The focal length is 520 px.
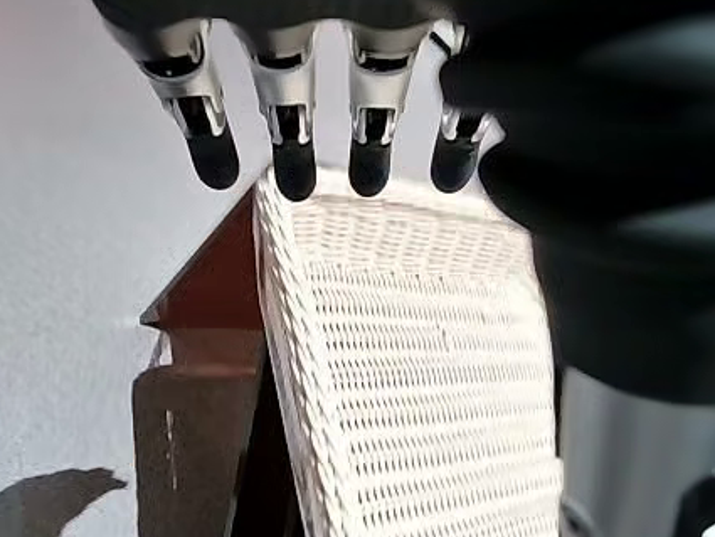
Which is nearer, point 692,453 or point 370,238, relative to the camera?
point 692,453

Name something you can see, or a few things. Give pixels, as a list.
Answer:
- dark ribbed cover [631,152]

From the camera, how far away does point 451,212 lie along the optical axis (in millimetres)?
369

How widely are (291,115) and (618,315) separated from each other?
0.127m

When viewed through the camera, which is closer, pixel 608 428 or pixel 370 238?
pixel 608 428

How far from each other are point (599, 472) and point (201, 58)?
12.0cm

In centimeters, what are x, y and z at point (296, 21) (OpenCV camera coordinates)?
(-1.0, -3.8, 8.8)

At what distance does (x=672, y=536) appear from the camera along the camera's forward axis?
78 mm

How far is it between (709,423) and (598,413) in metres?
0.012

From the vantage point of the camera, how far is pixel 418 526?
0.280m

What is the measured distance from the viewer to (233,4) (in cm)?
8.4

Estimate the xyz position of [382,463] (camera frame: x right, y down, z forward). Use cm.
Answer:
(1.4, 11.0, 28.8)

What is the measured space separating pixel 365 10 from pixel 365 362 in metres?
0.255

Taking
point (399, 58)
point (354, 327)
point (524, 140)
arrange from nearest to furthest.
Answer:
point (524, 140) < point (399, 58) < point (354, 327)

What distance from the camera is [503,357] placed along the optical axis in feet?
1.314

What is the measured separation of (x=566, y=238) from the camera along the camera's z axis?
6.5cm

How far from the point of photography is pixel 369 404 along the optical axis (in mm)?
306

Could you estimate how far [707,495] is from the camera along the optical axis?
0.074 m
